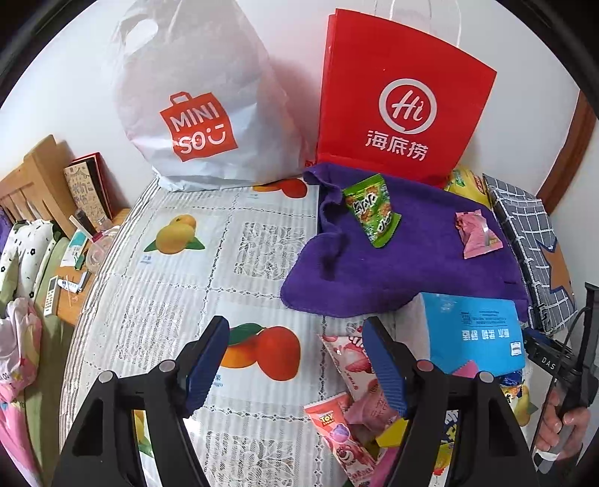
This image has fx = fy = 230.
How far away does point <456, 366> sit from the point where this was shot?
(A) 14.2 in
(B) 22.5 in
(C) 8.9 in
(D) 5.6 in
D
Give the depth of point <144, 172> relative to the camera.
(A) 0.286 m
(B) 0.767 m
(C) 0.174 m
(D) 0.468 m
D
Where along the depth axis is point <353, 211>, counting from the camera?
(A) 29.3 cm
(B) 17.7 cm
A
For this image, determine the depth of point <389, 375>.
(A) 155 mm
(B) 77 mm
B
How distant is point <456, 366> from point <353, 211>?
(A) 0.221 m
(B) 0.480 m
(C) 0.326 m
A
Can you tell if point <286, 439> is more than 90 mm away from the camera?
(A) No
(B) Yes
B
